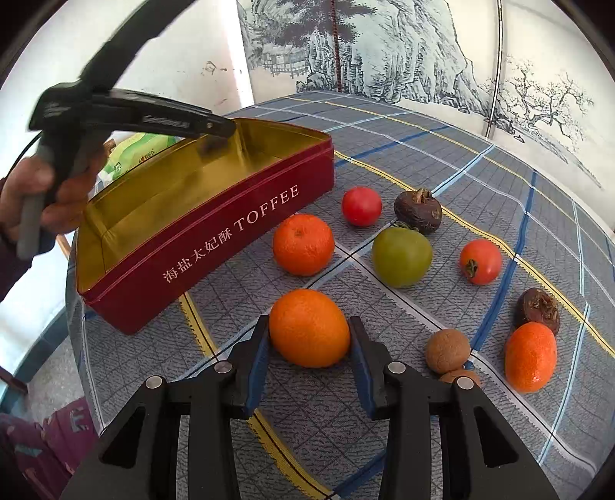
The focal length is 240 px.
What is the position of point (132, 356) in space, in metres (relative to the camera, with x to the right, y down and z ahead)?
(-0.121, 0.066, 0.120)

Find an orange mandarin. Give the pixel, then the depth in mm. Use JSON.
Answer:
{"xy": [309, 332], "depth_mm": 99}

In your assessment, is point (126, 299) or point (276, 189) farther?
point (276, 189)

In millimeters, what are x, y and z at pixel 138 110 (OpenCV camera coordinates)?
(-93, -81, 84)

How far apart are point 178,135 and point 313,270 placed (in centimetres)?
12.2

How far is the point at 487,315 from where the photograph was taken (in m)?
0.122

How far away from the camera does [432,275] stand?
0.148 meters

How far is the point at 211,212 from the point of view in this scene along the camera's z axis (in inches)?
5.46

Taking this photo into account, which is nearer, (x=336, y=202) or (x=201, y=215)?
(x=201, y=215)

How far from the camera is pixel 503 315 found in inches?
4.68

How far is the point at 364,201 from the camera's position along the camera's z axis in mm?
166

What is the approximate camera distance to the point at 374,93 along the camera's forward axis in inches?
23.20

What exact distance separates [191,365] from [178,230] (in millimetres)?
81

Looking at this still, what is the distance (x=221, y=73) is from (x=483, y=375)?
1279mm

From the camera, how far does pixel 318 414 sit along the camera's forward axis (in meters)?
0.099

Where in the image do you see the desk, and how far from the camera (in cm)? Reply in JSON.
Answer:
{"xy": [346, 429], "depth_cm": 9.2}

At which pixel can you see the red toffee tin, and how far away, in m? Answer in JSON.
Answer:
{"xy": [215, 215], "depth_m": 0.141}

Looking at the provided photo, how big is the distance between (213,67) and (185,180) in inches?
37.92

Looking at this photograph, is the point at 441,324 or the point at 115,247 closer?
the point at 441,324

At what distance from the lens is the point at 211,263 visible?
0.160m

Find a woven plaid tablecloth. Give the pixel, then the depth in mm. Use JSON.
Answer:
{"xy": [423, 161], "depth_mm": 257}
